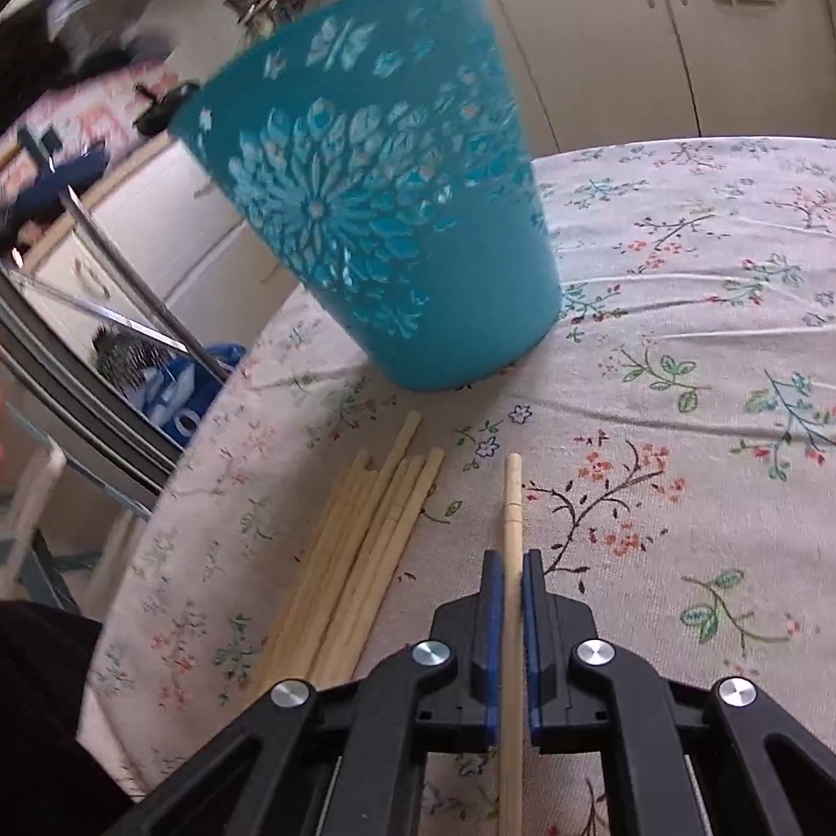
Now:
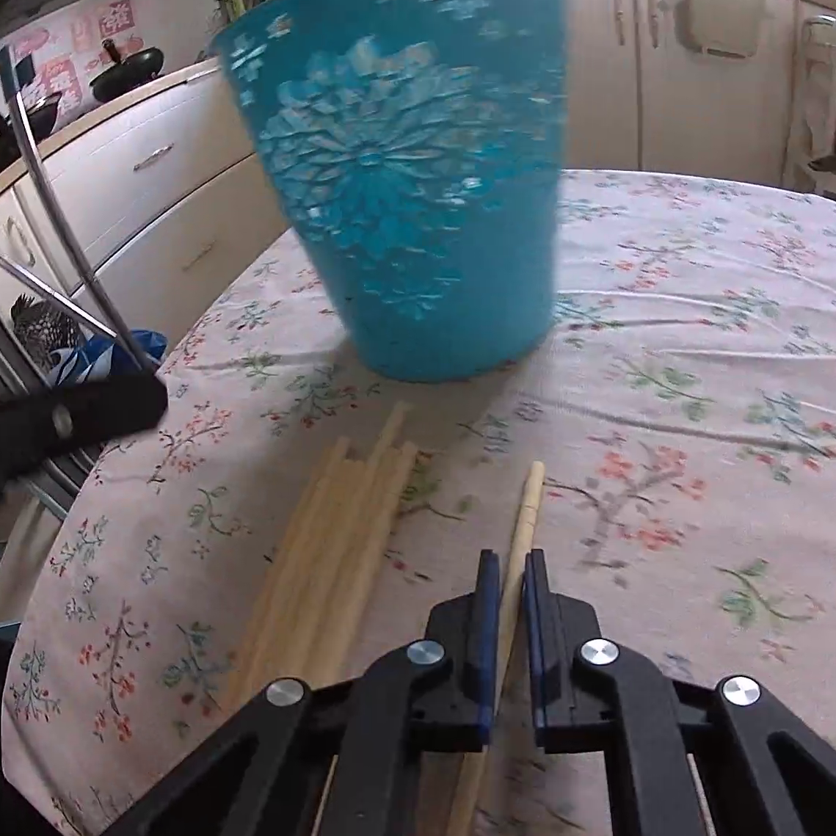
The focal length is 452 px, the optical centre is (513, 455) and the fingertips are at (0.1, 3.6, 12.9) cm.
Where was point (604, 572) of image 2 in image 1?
[571, 578]
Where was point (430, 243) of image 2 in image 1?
[394, 270]
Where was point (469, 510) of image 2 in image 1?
[457, 515]
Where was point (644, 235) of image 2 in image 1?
[662, 209]
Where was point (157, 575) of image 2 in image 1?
[213, 574]
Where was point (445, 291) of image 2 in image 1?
[423, 310]
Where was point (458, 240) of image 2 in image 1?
[418, 264]
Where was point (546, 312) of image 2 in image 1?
[549, 308]
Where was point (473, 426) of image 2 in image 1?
[469, 432]
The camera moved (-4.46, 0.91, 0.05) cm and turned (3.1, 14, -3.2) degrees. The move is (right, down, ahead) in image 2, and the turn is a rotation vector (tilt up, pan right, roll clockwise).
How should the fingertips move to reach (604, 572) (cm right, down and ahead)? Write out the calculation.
In image 1: (571, 578)
Lens distortion: small
Corrected for the turn = (571, 578) rotated by (-3.1, -14, 3.2) degrees = (452, 605)
Parallax in x = 452 − 604 = -152 px
Pixels from centre = 452 − 513 = -61 px
Depth = (focal length × move right − pixels from centre × move ahead) / parallax = (452 × (-4.46) − (-61) × 0.05) / (-152) = (-2015.92 − (-3.05)) / (-152) = -2012.87 / (-152) = 13.2 cm
Right of the camera = (x − centre x) × depth / focal length = (604 − 513) × 13.2 / 452 = 2.7 cm
Down from the camera = (y − centre y) × depth / focal length = (572 − 455) × 13.2 / 452 = 3.4 cm
Offset = (right, down, depth) − fingertips = (2.7, 3.4, 13.2) − (0.1, 3.6, 12.9) = (2.6, -0.2, 0.3) cm
Between the fingers? maybe
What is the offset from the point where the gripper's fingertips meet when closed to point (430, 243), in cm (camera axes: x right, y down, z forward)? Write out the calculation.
In image 1: (394, 270)
Lens distortion: significant, but it mostly cancels in the depth
Corrected for the turn = (394, 270) rotated by (-3.1, -14, 3.2) degrees = (281, 272)
Parallax in x = 281 − 430 = -149 px
Pixels from centre = 281 − 513 = -232 px
Depth = (focal length × move right − pixels from centre × move ahead) / parallax = (452 × (-4.46) − (-232) × 0.05) / (-149) = (-2015.92 − (-11.6)) / (-149) = -2004.32 / (-149) = 13.5 cm
Right of the camera ≈ -2.7 cm
Down from the camera ≈ -7.0 cm
Offset = (right, down, depth) − fingertips = (-2.7, -7.0, 13.5) − (0.1, 3.6, 12.9) = (-2.8, -10.6, 0.6) cm
Between the fingers? no
